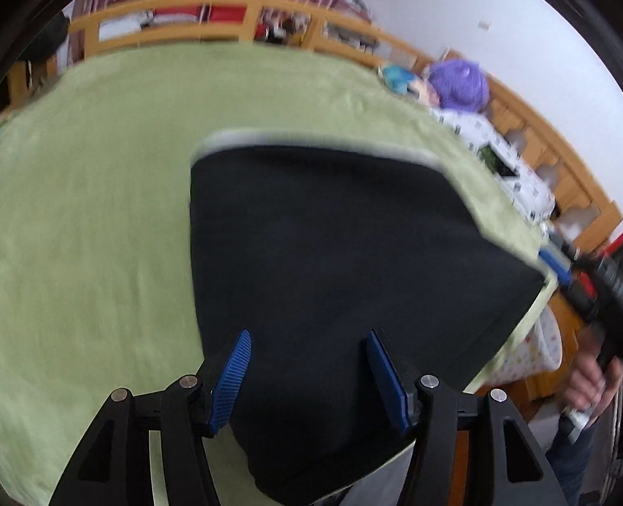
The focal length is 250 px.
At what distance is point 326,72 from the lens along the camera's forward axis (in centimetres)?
71.3

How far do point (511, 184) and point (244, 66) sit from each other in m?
0.948

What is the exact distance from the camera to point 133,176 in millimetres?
233

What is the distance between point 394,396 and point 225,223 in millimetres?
157

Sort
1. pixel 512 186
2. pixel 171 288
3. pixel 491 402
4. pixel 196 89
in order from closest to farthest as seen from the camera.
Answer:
pixel 491 402 → pixel 171 288 → pixel 196 89 → pixel 512 186

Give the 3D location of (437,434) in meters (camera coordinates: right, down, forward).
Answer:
(0.035, 0.048, 0.047)

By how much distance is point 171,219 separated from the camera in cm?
21.7

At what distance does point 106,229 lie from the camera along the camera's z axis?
0.610 feet

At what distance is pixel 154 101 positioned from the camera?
343 millimetres

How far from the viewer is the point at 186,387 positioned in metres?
0.067

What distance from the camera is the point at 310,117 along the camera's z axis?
0.435 meters

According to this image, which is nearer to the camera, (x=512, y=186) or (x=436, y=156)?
(x=436, y=156)

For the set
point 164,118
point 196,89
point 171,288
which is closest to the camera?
point 171,288

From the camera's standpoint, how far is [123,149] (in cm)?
25.3

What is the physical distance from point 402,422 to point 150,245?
0.230 meters

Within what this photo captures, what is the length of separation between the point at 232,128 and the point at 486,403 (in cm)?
41.1

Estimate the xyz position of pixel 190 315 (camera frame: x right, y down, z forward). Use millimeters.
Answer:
(-94, 47, 173)

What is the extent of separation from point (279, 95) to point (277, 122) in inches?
5.75

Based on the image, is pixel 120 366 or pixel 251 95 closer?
pixel 120 366

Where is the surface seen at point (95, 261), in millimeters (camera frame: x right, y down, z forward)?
(-198, 3, 165)

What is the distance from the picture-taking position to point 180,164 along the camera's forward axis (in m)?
0.265

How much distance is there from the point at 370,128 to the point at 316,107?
12.6 centimetres

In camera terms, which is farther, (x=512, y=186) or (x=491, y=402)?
(x=512, y=186)
